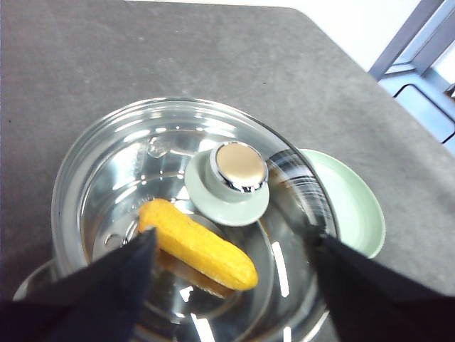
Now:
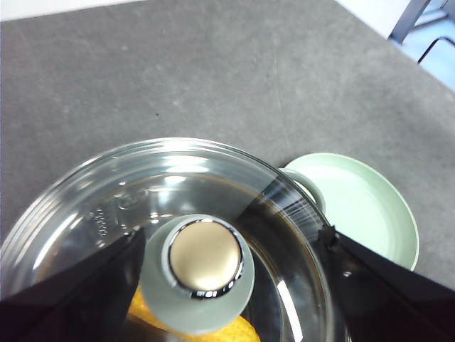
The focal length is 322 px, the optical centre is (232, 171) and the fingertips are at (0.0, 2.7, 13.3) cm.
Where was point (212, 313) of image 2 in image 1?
[234, 212]
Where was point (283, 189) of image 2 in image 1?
[291, 161]
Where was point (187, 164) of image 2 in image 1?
[211, 126]
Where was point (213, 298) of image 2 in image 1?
[241, 192]
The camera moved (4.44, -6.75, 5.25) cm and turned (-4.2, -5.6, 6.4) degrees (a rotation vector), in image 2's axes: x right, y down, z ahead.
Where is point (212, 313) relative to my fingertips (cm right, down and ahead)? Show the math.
In image 1: (234, 212)
Lens distortion: small
Without the rotation = (234, 212) rotated by (4.2, 5.6, -6.4) degrees = (269, 186)
Parallax in y = 186 − 313 = -127 px
Pixels from centre = 186 − 171 = 15 px
Depth = (focal length × move down − pixels from centre × move ahead) ÷ parallax = (322 × (-6.75) − 15 × 5.25) ÷ (-127) = (-2173.5 − 78.75) ÷ (-127) = -2252.25 ÷ (-127) = 17.7 cm
Right of the camera = (x − centre x) × depth ÷ focal length = (212 − 232) × 17.7 ÷ 322 = -1.1 cm
Down from the camera = (y − centre y) × depth ÷ focal length = (313 − 171) × 17.7 ÷ 322 = 7.8 cm
From the fingertips = (right, down, depth) − fingertips = (-1.1, 7.8, 17.7) − (0.0, 2.7, 13.3) = (-1.1, 5.1, 4.4) cm
If I closed now, would that point be between the fingertips? no
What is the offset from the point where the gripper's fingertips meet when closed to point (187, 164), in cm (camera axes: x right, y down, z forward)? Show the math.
In image 1: (211, 126)
Lens distortion: small
Without the rotation = (211, 126) rotated by (4.2, 5.6, -6.4) degrees = (236, 103)
Parallax in y = 103 − 164 = -61 px
Pixels from centre = 103 − 171 = -68 px
Depth = (focal length × move down − pixels from centre × move ahead) ÷ parallax = (322 × (-6.75) − (-68) × 5.25) ÷ (-61) = (-2173.5 − (-357)) ÷ (-61) = -1816.5 ÷ (-61) = 29.8 cm
Right of the camera = (x − centre x) × depth ÷ focal length = (187 − 232) × 29.8 ÷ 322 = -4.2 cm
Down from the camera = (y − centre y) × depth ÷ focal length = (164 − 171) × 29.8 ÷ 322 = -0.6 cm
From the fingertips = (right, down, depth) − fingertips = (-4.2, -0.6, 29.8) − (0.0, 2.7, 13.3) = (-4.2, -3.3, 16.5) cm
If I closed now, would that point be between the fingertips? no
